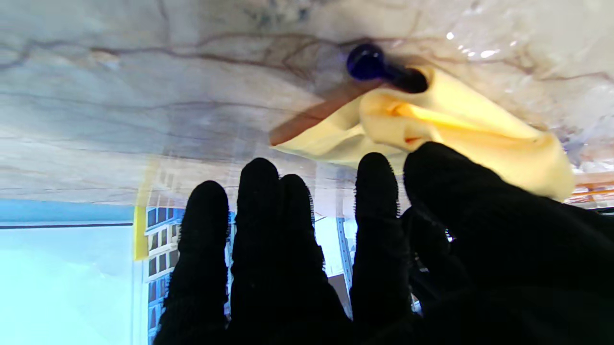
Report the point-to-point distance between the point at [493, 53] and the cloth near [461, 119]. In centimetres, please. 2.4 centimeters
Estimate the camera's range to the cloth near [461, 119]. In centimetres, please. 9.7 centimeters
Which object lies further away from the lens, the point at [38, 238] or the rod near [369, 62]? the point at [38, 238]
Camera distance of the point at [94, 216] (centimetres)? 29.5 centimeters
